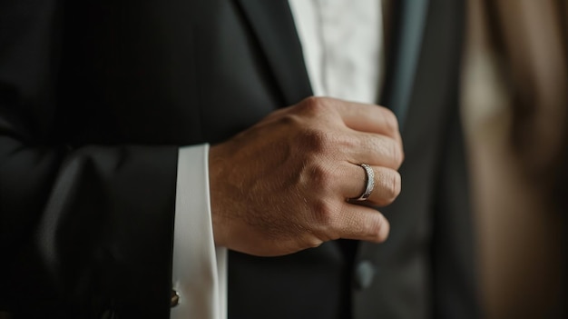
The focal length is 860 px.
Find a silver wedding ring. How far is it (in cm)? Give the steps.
Position in the image: (367, 183)
Endpoints: (365, 200), (369, 166)
Apparent size = sqrt((369 - 365)^2 + (200 - 166)^2) = 34 px
Real size ≈ 2.0 cm
Distance from the camera = focal length * real size / apparent size = 860 * 2.0 / 34 = 50.6 cm
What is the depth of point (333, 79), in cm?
60.9
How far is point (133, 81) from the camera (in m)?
0.54
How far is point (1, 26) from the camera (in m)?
0.51
